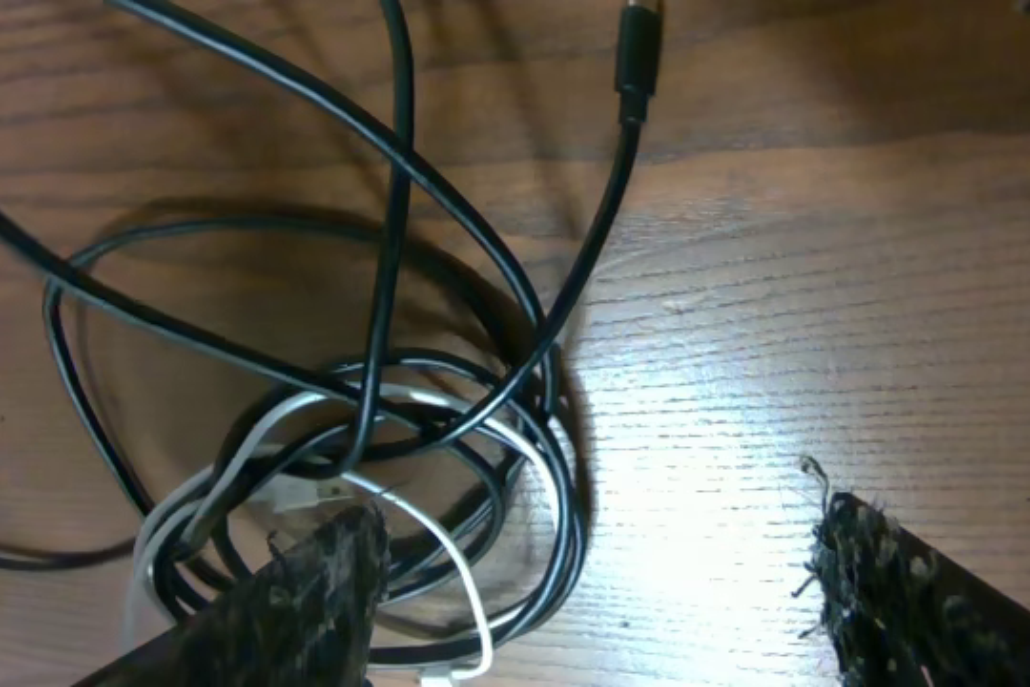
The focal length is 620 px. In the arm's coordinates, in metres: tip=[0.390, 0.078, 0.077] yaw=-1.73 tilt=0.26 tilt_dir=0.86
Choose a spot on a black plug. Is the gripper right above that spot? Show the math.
Black plug: at (639, 37)
Going straight down, the gripper lands at: (654, 376)
Offset right in the picture ~ -0.006 m
Offset up in the picture ~ 0.087 m
Picture right, in the arm's axes = (cos(yaw), sin(yaw)) = (cos(-1.73), sin(-1.73)) = (-0.159, -0.987)
Picture up, in the arm's axes = (-sin(yaw), cos(yaw)) = (0.987, -0.159)
Move = offset right * picture right + offset up * picture up = -0.006 * (-0.159, -0.987) + 0.087 * (0.987, -0.159) = (0.087, -0.008) m
Goal = tip + move = (0.390, 0.078) + (0.087, -0.008) = (0.477, 0.070) m
Length of the move = sqrt(0.087**2 + (-0.008)**2) = 0.087 m
Lined up (within 0.02 m)? 0.087 >= 0.02, so no
